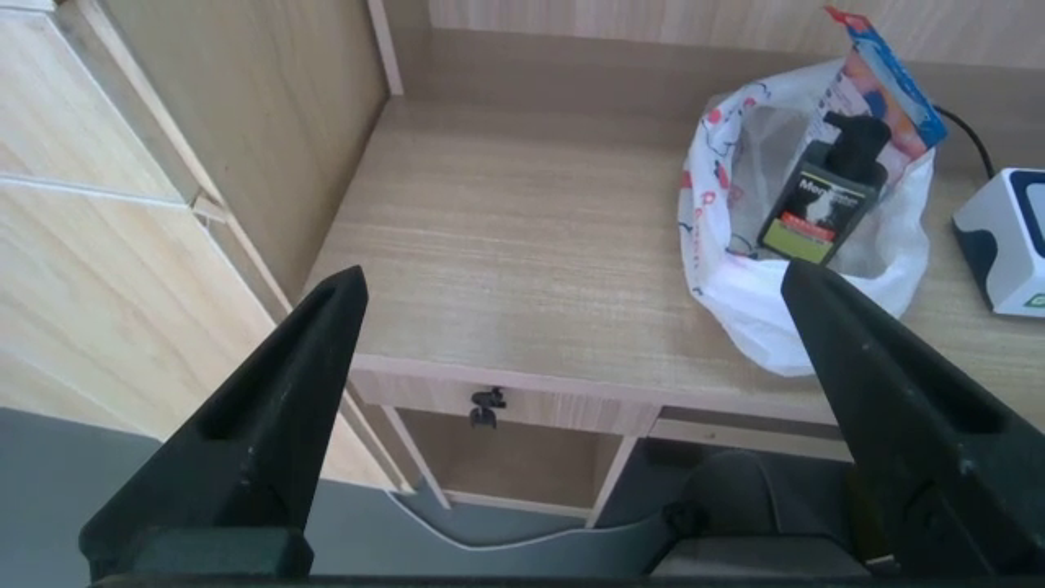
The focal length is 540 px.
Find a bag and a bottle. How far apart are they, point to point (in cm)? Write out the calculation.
Bag: at (745, 152), depth ~ 55.8 cm
Bottle: at (833, 188), depth ~ 41.6 cm
Difference in the image plane ~ 6.9 cm
Depth difference = 55.8 - 41.6 = 14.2 cm
Total distance = sqrt(difference in the image plane**2 + depth difference**2) = sqrt(6.9**2 + 14.2**2) = 15.8 cm
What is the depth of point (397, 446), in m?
0.896
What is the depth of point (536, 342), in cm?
43.6
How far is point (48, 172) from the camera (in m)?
0.364
